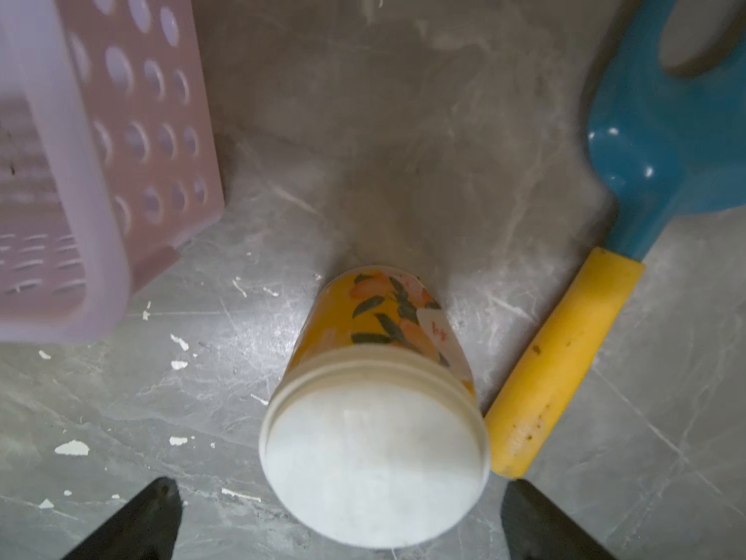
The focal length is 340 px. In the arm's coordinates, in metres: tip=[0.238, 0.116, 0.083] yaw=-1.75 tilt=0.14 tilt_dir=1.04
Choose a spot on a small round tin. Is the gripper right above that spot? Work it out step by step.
Small round tin: pixel (374, 417)
Spot straight below the gripper: (338, 473)
Error right in the picture ≈ 0.009 m
Error up in the picture ≈ 0.021 m
Picture right, in the arm's axes = (cos(yaw), sin(yaw)) = (cos(-1.75), sin(-1.75)) = (-0.178, -0.984)
Picture up, in the arm's axes = (-sin(yaw), cos(yaw)) = (0.984, -0.178)
Move = error right × picture right + error up × picture up = 0.009 × (-0.178, -0.984) + 0.021 × (0.984, -0.178) = (0.019, -0.013) m
Target = tip + move = (0.238, 0.116) + (0.019, -0.013) = (0.257, 0.103) m
Distance to move = √(0.019² + (-0.013)²) = 0.023 m
Lined up (within 0.02 m)? 0.023 ≥ 0.02, so no
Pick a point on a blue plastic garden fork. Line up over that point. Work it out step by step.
Blue plastic garden fork: pixel (563, 359)
Spot straight below the gripper: (338, 473)
Error right in the picture ≈ 0.085 m
Error up in the picture ≈ 0.008 m
Picture right, in the arm's axes = (cos(yaw), sin(yaw)) = (cos(-1.75), sin(-1.75)) = (-0.178, -0.984)
Picture up, in the arm's axes = (-sin(yaw), cos(yaw)) = (0.984, -0.178)
Move = error right × picture right + error up × picture up = 0.085 × (-0.178, -0.984) + 0.008 × (0.984, -0.178) = (-0.007, -0.085) m
Target = tip + move = (0.238, 0.116) + (-0.007, -0.085) = (0.231, 0.031) m
Distance to move = √((-0.007)² + (-0.085)²) = 0.085 m
Lined up before moving (within 0.02 m)? 0.085 ≥ 0.02, so no
